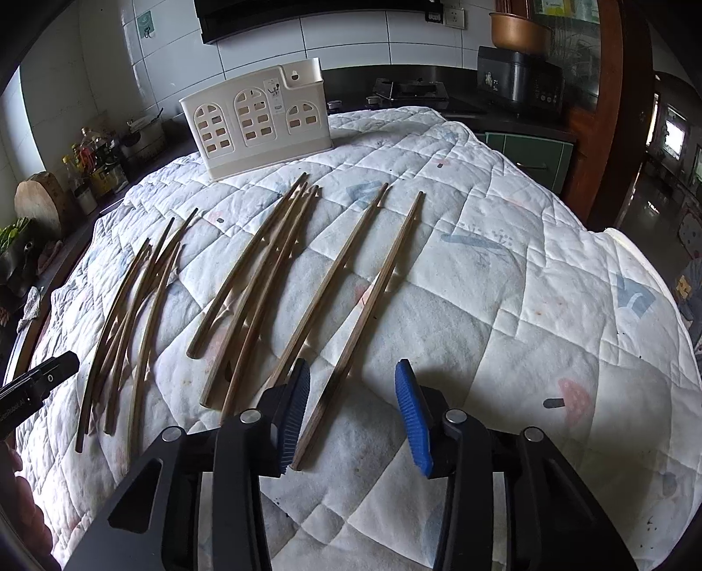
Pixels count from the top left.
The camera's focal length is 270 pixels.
the surface at (394, 229) depth (from camera):
210 mm.
distance the surface at (364, 433) to the surface at (394, 229):
154 mm.
range to the surface at (364, 433):
117 mm.
depth diff the surface at (288, 306) - the surface at (462, 468):
118 mm.
the surface at (282, 216) depth (from camera):
241 mm.
line length the surface at (245, 322) to the surface at (307, 393):
74 mm.
farther item, the surface at (245, 322) vs the surface at (307, 393):
The surface at (245, 322).
